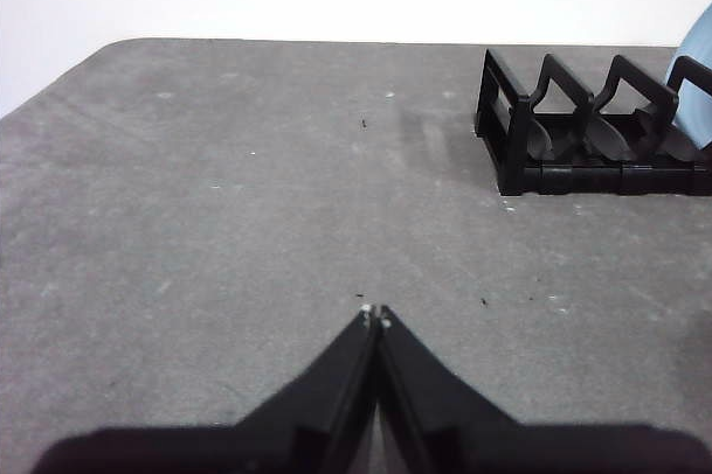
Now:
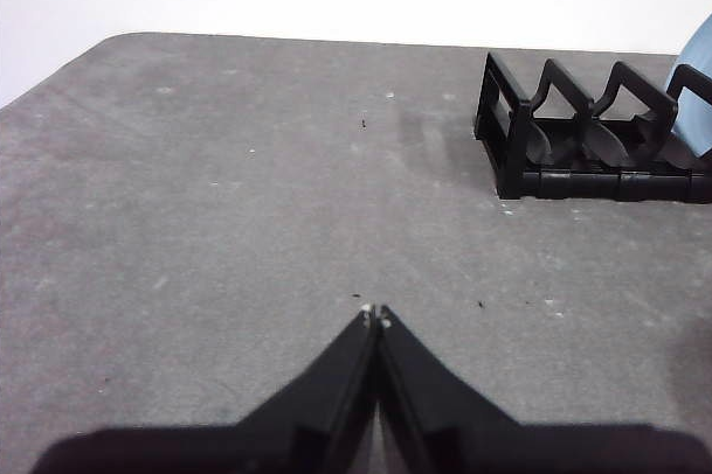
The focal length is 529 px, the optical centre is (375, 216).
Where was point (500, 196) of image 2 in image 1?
[502, 193]
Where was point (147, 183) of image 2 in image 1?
[149, 188]
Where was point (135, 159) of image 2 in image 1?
[136, 164]
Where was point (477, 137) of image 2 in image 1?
[478, 134]
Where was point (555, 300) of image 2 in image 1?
[559, 296]
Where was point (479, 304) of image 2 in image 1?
[483, 301]
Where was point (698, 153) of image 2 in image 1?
[700, 145]
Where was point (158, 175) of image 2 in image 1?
[160, 180]
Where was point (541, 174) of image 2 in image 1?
[542, 170]
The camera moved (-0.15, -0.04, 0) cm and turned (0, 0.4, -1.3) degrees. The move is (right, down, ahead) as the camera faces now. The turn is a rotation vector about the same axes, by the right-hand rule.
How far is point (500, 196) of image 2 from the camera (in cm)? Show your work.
Same point in image 1: (502, 193)
Lens distortion: small
With the camera's turn undone = (502, 193) rotated by (0, -0.4, 1.3) degrees = (499, 196)
Parallax in x = 499 - 500 = -1 px, too small to triangulate
Depth ≈ 41.0 cm
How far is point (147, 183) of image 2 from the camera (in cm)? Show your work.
Same point in image 1: (149, 188)
Lens distortion: small
With the camera's turn undone = (149, 188) rotated by (0, -0.4, 1.3) degrees = (145, 183)
Parallax in x = 145 - 147 = -2 px, too small to triangulate
Depth ≈ 40.6 cm
